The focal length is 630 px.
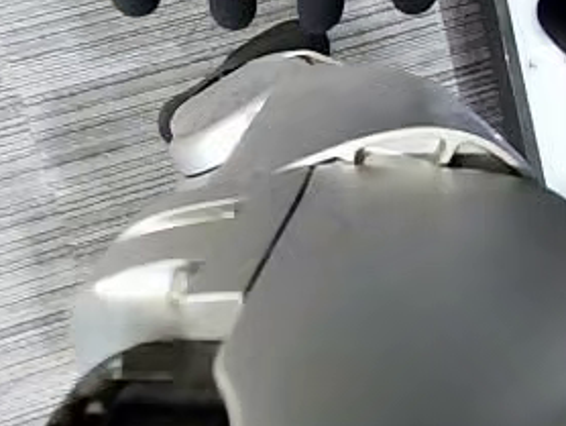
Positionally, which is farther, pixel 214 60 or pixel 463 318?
pixel 214 60

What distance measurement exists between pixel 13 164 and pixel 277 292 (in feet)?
1.84

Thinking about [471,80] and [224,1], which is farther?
[471,80]

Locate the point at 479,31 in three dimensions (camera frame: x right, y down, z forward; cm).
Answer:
(20.3, -18.9, 64.4)

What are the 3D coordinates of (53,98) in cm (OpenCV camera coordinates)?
(-21.6, -10.8, 60.8)

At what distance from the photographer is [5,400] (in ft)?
2.13

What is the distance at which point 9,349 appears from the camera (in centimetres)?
64.2

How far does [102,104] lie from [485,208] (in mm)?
541

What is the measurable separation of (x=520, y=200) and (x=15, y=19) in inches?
22.73

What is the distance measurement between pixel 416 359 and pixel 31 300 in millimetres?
602

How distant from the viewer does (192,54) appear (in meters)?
0.62

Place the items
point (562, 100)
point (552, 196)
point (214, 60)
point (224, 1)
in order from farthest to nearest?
point (214, 60)
point (562, 100)
point (224, 1)
point (552, 196)

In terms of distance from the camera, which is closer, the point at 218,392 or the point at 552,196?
the point at 218,392

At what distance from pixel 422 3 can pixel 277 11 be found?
1.588ft

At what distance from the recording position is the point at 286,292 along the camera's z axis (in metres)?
0.12

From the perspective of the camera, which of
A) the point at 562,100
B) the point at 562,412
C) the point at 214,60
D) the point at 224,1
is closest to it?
the point at 562,412

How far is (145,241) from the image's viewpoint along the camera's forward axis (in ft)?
0.48

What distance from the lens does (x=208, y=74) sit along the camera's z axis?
62.0 cm

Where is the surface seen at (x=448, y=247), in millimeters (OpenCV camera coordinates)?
(31, 6, 118)

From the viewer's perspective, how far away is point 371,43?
0.63 m

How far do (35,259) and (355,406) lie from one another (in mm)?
592

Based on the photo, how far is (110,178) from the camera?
0.63 m

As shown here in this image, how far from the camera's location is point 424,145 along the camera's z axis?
0.470 feet
